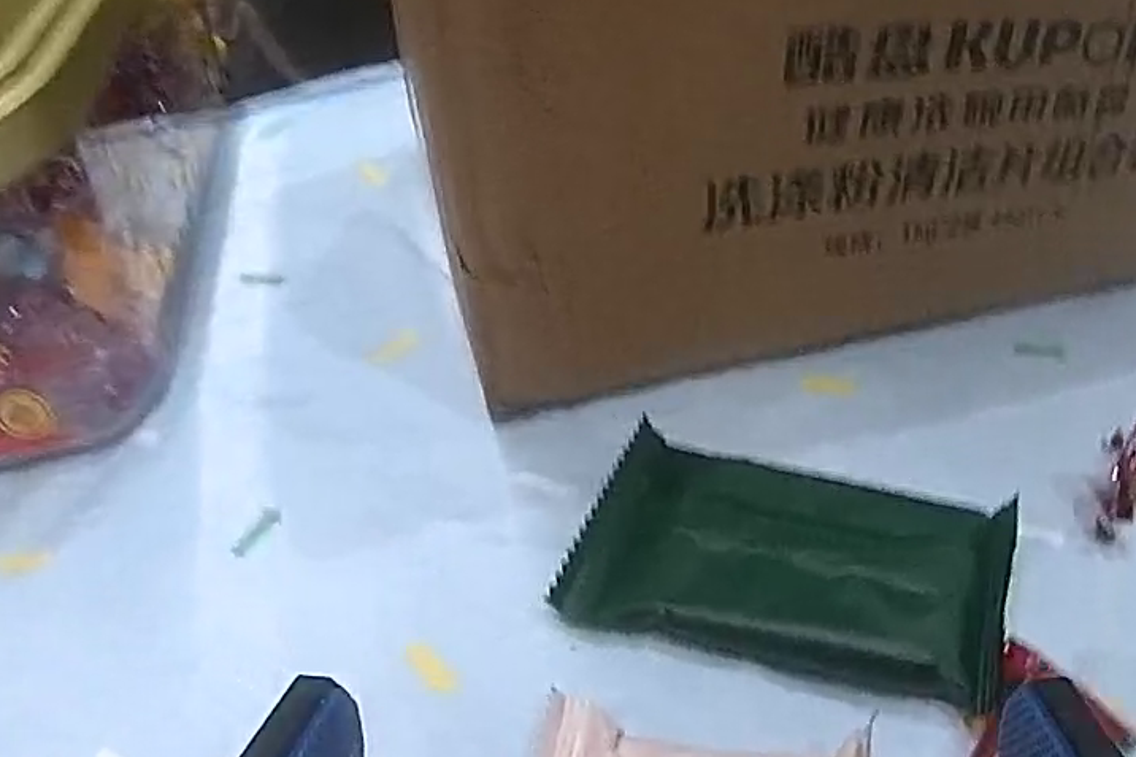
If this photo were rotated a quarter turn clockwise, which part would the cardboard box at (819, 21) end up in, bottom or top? bottom
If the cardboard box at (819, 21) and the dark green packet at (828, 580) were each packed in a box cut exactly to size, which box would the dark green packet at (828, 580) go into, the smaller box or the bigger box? the smaller box
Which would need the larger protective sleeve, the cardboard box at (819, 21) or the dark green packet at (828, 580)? the cardboard box
